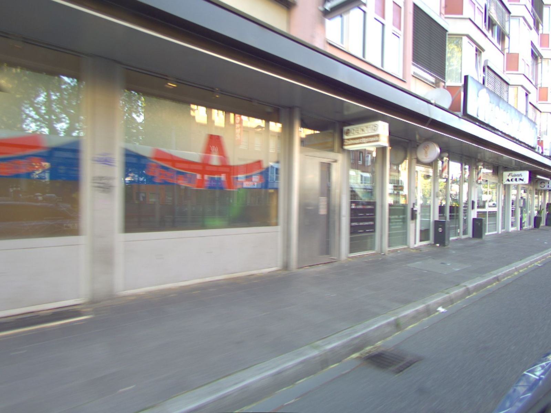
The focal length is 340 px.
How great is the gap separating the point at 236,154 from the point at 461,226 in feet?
32.9

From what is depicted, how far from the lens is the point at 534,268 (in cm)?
811

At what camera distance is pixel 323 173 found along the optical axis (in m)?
7.06

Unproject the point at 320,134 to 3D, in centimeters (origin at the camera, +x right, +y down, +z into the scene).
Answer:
(106, -166, 820)

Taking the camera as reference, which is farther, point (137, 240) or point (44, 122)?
point (137, 240)

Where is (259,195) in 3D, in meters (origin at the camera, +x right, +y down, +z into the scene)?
(-0.33, -0.21, 6.96)

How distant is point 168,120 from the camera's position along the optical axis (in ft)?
15.8

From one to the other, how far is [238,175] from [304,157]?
1562 mm

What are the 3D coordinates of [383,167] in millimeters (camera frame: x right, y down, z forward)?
(2698, -949, 8701)

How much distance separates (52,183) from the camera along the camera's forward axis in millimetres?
3867

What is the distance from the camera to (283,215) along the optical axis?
6.40 metres

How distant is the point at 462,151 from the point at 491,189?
493 centimetres

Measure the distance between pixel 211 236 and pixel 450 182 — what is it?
9.44m

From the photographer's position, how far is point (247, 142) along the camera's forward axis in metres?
5.83

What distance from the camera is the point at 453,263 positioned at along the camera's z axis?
25.2ft

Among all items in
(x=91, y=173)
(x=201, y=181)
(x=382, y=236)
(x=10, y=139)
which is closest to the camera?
(x=10, y=139)

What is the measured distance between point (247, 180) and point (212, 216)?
2.89 ft

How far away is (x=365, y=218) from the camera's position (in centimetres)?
819

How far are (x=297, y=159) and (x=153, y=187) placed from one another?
2757 mm

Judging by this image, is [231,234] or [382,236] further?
[382,236]

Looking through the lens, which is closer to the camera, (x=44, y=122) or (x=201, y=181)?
(x=44, y=122)

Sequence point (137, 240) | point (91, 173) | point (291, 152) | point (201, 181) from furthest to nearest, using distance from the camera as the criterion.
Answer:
point (291, 152) > point (201, 181) > point (137, 240) > point (91, 173)

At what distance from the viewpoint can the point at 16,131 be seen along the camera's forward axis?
3.62 m
